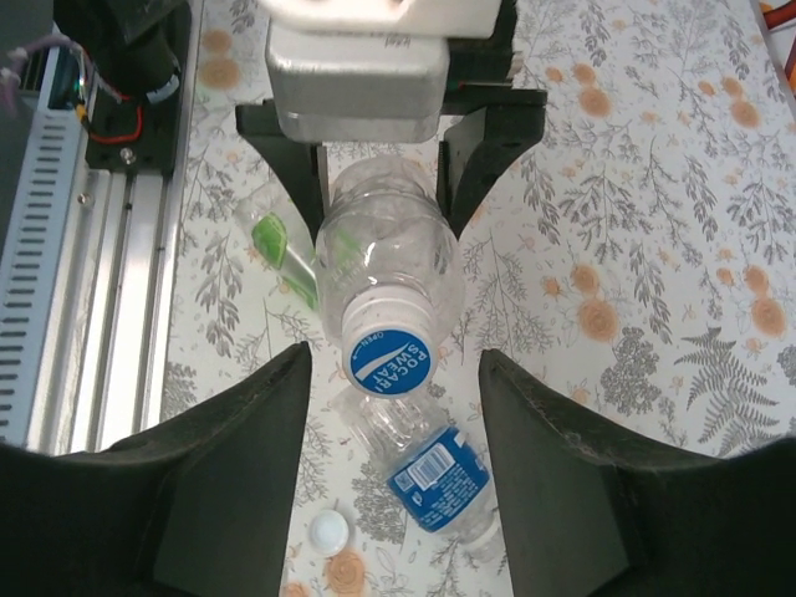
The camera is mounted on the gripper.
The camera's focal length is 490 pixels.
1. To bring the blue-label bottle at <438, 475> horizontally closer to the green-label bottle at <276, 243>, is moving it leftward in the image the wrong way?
No
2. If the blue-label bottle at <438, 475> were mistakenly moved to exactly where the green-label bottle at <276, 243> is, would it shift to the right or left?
Left
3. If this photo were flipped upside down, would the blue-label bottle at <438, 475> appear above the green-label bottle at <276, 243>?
Yes
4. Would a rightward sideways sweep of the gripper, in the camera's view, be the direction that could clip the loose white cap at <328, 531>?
No
